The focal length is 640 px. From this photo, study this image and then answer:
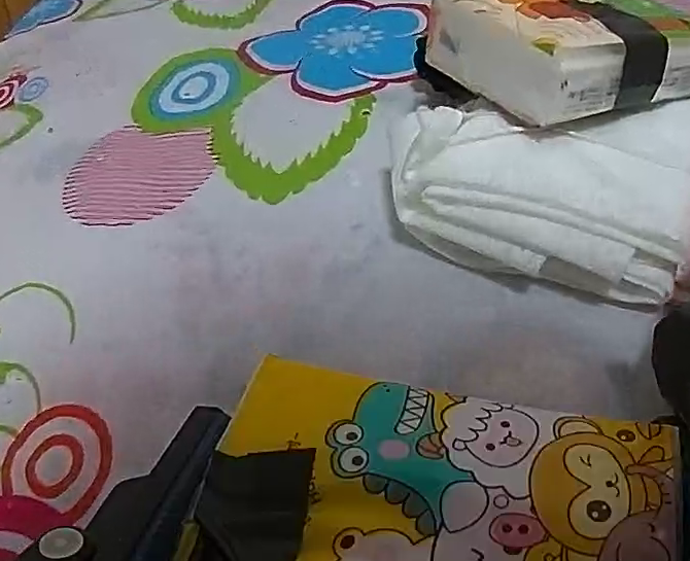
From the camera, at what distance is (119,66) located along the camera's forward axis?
0.873 feet

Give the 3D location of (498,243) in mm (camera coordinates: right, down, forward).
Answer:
(35, -8, 143)

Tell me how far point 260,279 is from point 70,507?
0.245ft

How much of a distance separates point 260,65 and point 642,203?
0.166 metres

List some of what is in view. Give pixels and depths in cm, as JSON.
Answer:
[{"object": "bench", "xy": [117, 250], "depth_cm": 17.8}, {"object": "folded white towel", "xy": [551, 188], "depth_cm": 13.8}, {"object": "yellow cartoon-print soft tissue pack", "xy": [477, 519], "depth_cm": 8.6}]

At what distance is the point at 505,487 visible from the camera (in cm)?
8.8

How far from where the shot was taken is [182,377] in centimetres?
14.5

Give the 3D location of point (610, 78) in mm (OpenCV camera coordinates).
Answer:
(65, -50, 141)

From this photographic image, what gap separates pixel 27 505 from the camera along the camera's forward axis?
124 millimetres

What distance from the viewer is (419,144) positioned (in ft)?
0.508

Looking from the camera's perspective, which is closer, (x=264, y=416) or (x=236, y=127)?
(x=264, y=416)

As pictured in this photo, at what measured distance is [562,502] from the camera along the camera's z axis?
3.35 inches

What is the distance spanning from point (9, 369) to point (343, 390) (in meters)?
0.101

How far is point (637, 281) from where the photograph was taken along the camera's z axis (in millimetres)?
133

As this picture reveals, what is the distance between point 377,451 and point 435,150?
82 millimetres

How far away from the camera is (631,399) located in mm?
125

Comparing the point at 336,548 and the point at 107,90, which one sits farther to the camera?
the point at 107,90

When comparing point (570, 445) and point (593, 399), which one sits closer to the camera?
point (570, 445)
